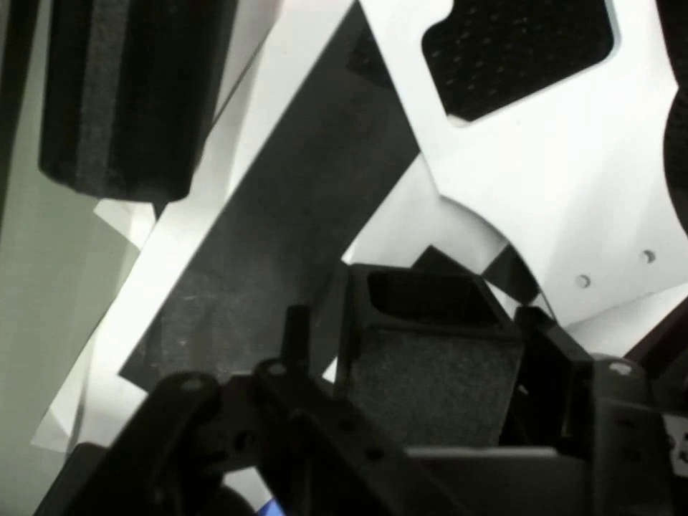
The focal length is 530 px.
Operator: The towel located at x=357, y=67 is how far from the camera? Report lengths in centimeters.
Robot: This photo doesn't show any towel.
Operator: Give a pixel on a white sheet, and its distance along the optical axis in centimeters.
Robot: x=560, y=179, 16.0 cm
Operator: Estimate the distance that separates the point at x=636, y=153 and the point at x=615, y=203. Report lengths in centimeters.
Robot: About 1.5 cm.
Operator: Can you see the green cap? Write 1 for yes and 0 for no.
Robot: 0
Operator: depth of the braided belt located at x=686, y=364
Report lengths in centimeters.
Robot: No braided belt in view, so I can't say.
